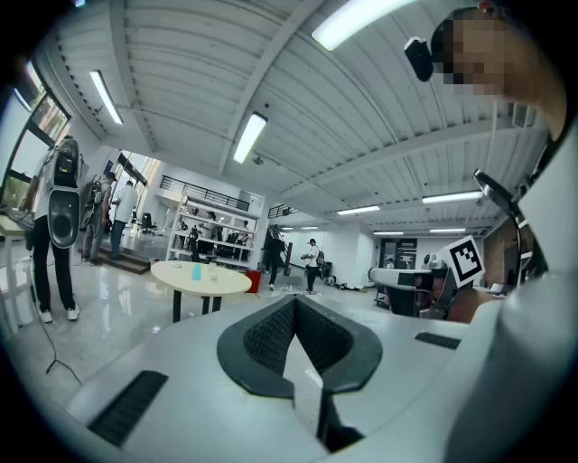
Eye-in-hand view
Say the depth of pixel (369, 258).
559.9 centimeters
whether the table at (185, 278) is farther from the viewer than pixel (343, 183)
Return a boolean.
false
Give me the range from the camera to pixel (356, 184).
287.1 centimeters
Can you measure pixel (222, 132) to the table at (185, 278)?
237.9 centimeters
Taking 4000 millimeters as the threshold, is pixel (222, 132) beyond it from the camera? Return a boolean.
false
